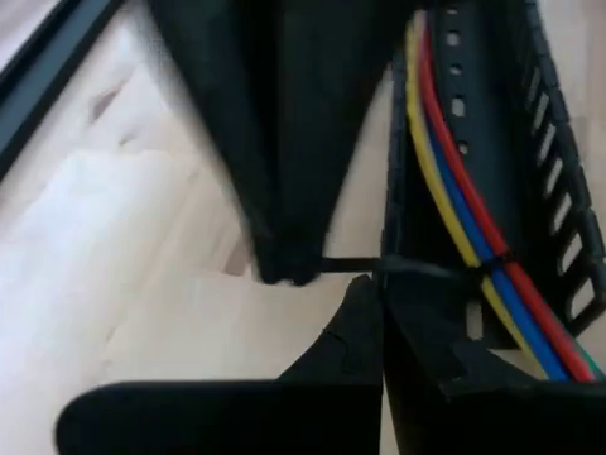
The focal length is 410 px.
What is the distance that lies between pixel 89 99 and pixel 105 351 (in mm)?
165

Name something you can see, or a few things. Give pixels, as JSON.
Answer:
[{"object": "thin black ziptie", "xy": [409, 267]}, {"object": "cables", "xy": [484, 240]}]

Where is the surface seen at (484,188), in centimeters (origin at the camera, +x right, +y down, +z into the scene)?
(7.0, -1.5, 15.2)

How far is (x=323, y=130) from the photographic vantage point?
0.269 feet

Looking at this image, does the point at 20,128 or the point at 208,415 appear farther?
the point at 20,128

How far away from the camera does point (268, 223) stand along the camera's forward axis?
3.45 inches

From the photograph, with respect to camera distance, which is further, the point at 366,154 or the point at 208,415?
the point at 366,154

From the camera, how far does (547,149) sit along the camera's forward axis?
0.141 meters

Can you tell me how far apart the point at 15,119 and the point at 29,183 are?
6.3 centimetres

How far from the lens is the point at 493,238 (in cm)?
12.7

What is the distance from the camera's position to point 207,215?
0.610 ft

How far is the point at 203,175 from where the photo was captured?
0.200 meters

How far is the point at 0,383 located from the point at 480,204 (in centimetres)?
19.3

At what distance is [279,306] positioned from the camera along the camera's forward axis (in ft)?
0.502

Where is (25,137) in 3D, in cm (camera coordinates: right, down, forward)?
(-16.0, -5.2, 25.4)

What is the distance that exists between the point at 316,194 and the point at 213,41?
0.115ft

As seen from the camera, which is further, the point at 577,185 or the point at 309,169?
the point at 577,185

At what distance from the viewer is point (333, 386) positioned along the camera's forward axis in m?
0.035
